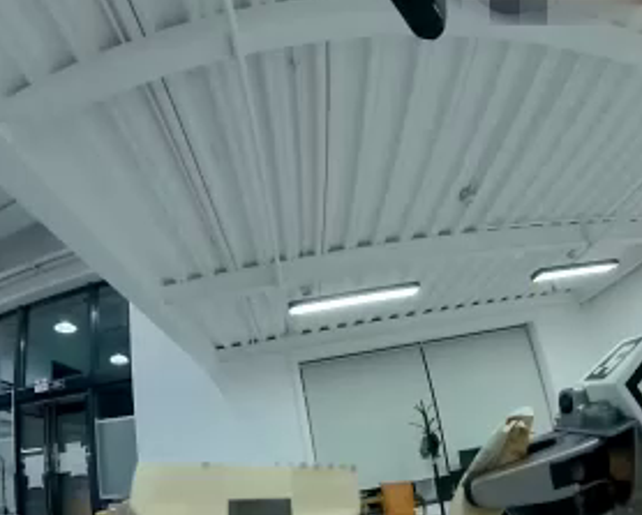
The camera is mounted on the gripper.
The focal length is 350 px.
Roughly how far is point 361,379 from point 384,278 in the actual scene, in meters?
~1.72 m
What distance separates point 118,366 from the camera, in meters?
~4.84 m
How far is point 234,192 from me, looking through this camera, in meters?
~2.27 m
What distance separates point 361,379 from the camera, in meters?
~4.73 m
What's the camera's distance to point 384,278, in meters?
~3.81 m
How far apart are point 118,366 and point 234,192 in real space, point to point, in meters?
~4.28 m
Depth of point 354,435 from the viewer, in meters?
~4.34 m
